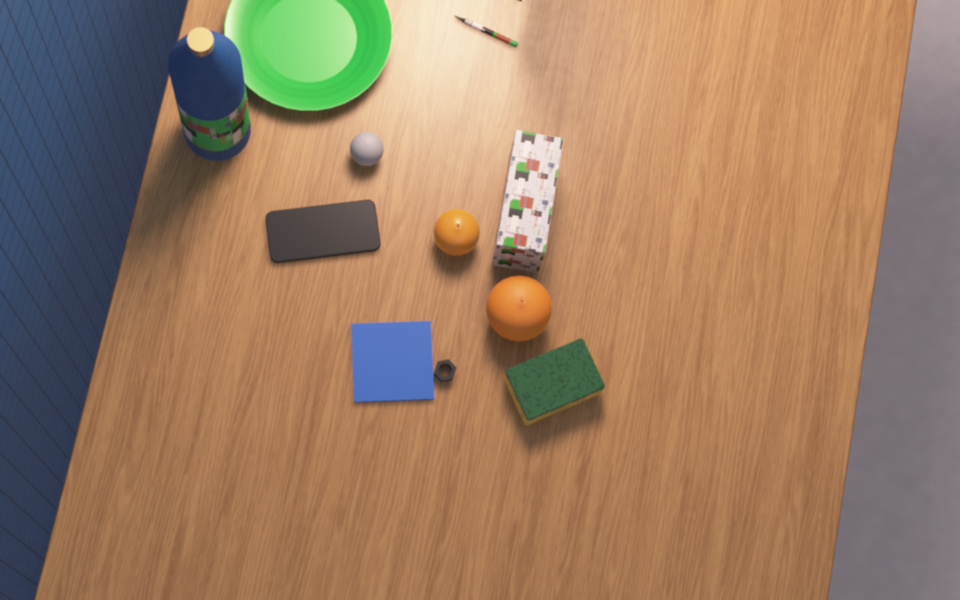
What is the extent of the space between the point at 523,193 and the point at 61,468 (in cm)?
117.3

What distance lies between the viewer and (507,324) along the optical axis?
243.0 centimetres

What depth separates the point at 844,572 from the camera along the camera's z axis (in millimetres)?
3379

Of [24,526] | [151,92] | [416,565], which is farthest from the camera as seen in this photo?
[151,92]

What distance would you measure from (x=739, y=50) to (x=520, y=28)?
0.299 meters

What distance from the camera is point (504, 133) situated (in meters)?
2.561

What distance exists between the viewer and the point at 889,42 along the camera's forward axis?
8.634 ft

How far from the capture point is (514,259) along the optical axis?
247.0 cm

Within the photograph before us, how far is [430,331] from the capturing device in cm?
248.1

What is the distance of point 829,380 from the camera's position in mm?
2506

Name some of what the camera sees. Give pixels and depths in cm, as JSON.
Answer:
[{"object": "sponge", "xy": [553, 381], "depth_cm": 244.0}, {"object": "phone", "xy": [322, 231], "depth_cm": 250.2}]

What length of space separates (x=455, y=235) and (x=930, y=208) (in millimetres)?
1396

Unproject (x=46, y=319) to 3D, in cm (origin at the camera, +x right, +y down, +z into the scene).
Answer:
(-64.2, 2.8, 285.3)

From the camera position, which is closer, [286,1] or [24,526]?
[286,1]

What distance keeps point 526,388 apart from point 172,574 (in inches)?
19.59

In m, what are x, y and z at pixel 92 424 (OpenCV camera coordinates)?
(-0.488, 0.156, 2.427)

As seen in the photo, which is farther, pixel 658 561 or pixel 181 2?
pixel 181 2

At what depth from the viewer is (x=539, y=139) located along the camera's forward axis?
246.0cm
